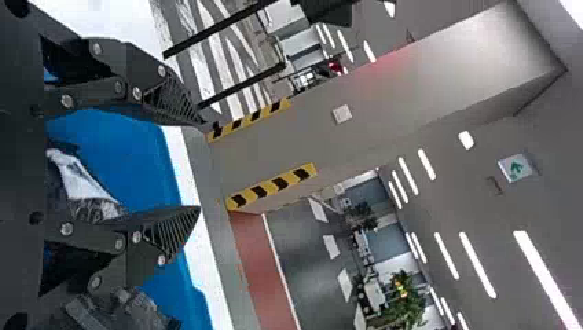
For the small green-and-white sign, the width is 0.8 ft.
